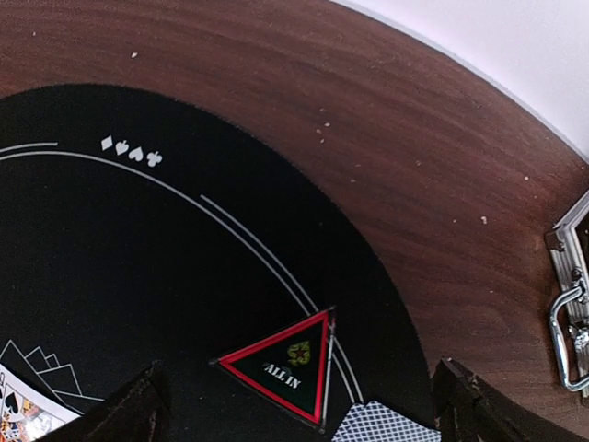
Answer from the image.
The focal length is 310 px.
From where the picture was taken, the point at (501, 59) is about 25.0 cm away.
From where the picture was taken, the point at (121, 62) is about 17.2 cm away.
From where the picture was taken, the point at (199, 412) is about 13.1 cm away.
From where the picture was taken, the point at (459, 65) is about 25.8 cm away.
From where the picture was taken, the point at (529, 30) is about 20.6 cm away.
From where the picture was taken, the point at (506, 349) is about 18.5 cm away.
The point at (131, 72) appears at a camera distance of 17.2 cm.
